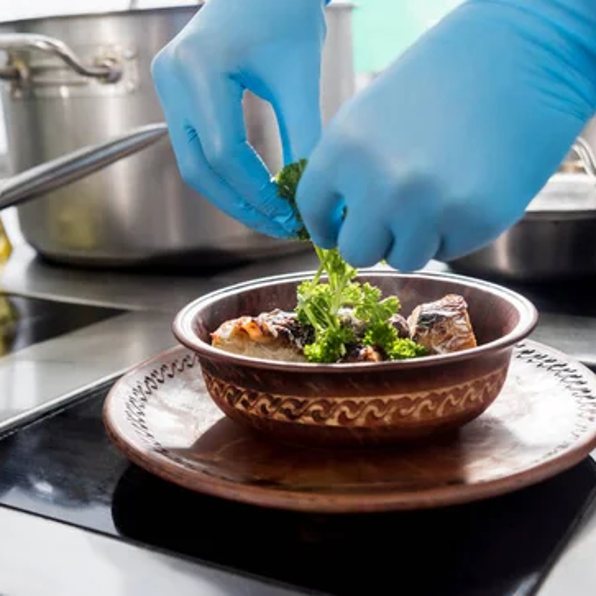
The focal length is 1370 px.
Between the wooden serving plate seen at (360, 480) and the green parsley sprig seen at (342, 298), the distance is 11 centimeters.
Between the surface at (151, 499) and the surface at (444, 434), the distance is 14 centimeters.
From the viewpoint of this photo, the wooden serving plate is 61 centimeters away.
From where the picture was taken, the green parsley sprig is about 68 centimeters away.
